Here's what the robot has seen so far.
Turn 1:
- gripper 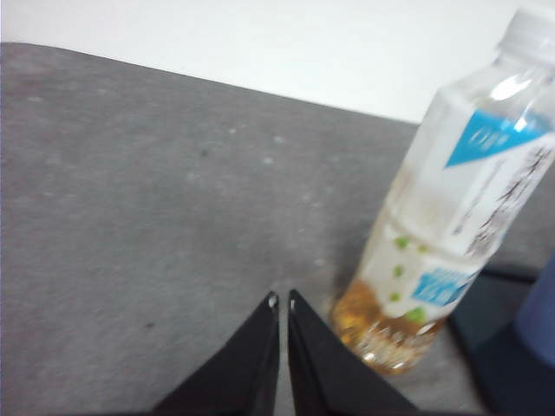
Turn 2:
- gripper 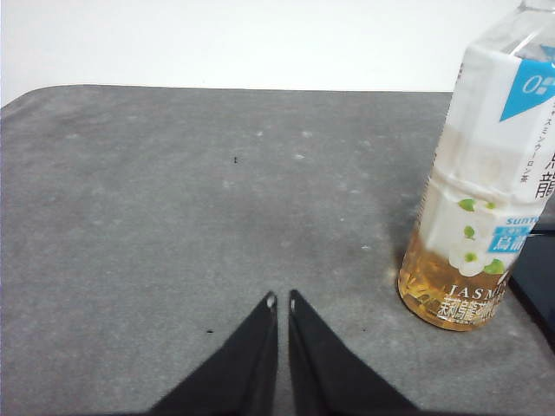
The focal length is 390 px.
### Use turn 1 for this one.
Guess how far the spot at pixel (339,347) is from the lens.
~8.6 cm

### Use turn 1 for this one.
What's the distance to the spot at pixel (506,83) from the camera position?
~17.5 cm

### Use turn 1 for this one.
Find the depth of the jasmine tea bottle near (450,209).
~19.0 cm

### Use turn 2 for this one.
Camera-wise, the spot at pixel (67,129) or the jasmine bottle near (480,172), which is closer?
the jasmine bottle near (480,172)

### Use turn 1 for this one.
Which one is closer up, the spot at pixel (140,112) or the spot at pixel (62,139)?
the spot at pixel (62,139)

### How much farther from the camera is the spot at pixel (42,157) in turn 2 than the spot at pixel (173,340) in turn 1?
20.4 cm

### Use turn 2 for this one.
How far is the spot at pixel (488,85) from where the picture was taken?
~16.9 cm

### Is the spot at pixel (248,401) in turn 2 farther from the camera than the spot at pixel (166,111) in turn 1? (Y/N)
N

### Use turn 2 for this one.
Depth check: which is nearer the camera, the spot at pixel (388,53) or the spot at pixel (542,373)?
the spot at pixel (542,373)

